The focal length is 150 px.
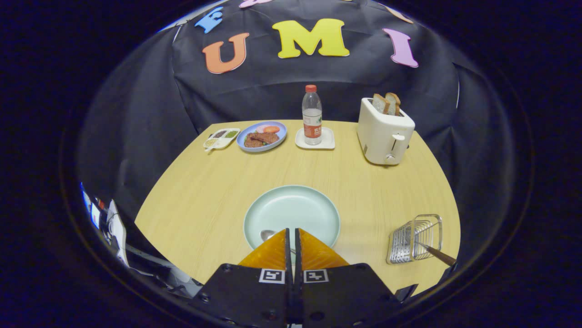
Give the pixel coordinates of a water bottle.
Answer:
(312, 115)

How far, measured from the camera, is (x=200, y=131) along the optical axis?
0.895m

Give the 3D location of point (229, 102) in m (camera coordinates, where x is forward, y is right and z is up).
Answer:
(0.715, -0.385, 0.429)

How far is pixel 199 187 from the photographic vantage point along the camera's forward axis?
1.290 ft

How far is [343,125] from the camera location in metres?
0.592

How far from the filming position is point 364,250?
0.726ft

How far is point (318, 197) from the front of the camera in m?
0.328

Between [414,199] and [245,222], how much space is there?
43.1 cm

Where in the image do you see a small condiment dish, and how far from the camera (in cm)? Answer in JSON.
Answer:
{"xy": [221, 138], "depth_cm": 56.9}

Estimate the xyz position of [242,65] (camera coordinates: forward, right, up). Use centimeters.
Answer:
(54.3, -27.4, 59.9)

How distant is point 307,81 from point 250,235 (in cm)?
71.4

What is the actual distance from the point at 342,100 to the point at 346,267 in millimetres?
720

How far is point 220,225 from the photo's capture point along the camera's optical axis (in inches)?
11.50

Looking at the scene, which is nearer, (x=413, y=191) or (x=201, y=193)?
(x=413, y=191)

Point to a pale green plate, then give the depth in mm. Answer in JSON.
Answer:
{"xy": [291, 210], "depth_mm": 318}

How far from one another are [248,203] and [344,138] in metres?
0.414

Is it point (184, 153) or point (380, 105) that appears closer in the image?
point (380, 105)

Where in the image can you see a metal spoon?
(268, 234)

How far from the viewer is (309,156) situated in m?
0.458

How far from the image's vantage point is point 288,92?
63.7cm

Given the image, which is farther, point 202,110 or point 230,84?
point 202,110

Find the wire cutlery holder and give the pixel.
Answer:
(414, 239)

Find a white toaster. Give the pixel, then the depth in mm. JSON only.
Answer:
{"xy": [384, 134], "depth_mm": 313}
